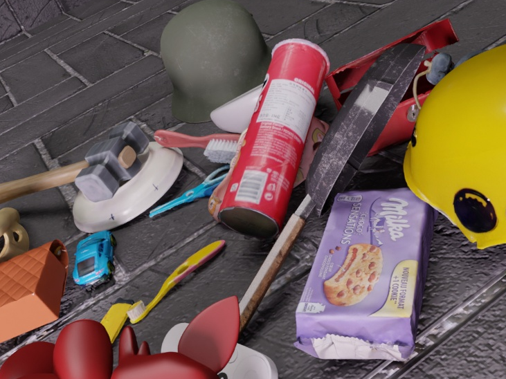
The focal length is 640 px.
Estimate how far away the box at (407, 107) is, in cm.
80.1
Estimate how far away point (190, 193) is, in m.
0.826
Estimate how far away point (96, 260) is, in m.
0.765
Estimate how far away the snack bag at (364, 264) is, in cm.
55.9
